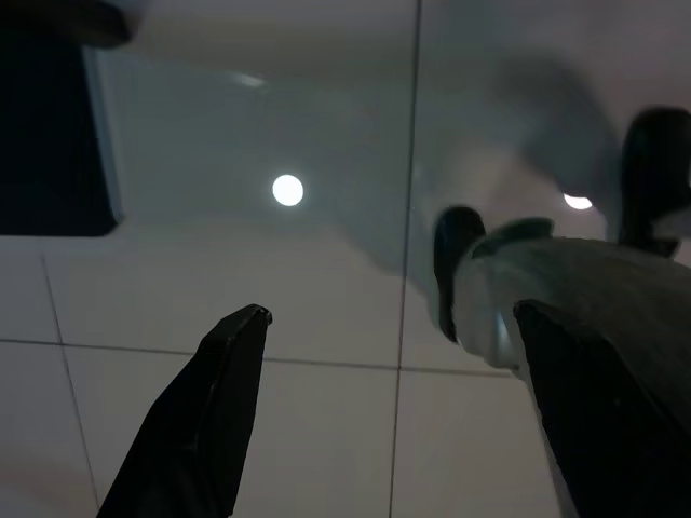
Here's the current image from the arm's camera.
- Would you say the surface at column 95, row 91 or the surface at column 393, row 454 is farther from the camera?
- the surface at column 393, row 454
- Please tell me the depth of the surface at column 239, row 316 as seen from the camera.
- approx. 10.1 cm
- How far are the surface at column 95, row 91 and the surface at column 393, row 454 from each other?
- approx. 71.8 cm
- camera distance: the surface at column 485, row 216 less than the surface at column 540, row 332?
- no
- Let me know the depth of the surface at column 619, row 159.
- approx. 57.1 cm
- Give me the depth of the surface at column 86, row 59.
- approx. 57.6 cm
